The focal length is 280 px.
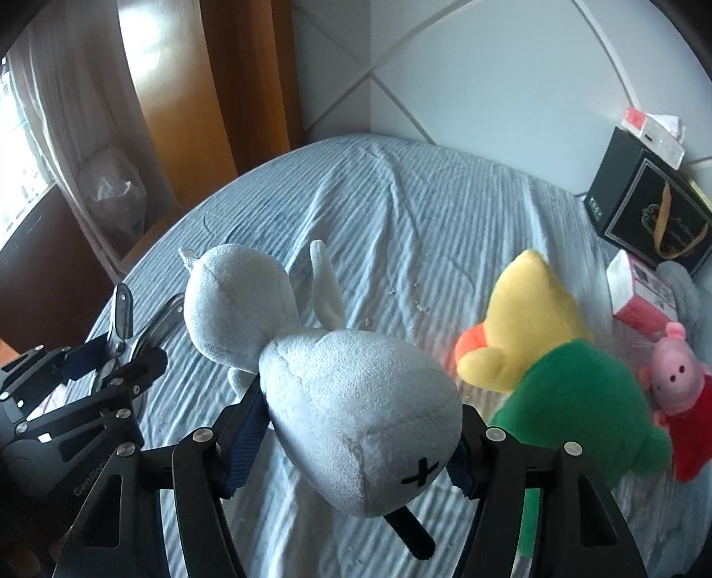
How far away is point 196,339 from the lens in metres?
0.102

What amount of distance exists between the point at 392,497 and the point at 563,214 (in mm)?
478

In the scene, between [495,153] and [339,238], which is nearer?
[339,238]

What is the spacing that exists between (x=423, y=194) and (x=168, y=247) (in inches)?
13.92

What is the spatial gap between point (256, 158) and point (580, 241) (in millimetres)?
625

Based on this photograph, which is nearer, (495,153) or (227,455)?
(227,455)

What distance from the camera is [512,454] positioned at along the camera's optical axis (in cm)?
6.1

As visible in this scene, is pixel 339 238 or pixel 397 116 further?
pixel 397 116

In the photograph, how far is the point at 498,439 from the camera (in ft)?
0.226

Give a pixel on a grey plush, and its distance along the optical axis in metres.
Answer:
(336, 403), 0.070 metres

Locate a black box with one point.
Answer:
(653,211)

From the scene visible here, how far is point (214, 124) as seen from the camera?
0.451m

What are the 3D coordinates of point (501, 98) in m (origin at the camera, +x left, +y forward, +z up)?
(-0.252, 0.360, 0.334)

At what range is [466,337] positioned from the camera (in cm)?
20.8

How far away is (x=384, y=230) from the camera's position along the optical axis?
315 mm

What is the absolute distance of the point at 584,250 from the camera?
0.310 metres

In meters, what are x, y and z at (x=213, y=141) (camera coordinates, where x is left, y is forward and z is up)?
(0.299, 0.489, 0.317)

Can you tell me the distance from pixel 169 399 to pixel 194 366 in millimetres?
41

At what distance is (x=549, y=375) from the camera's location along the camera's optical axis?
0.128m
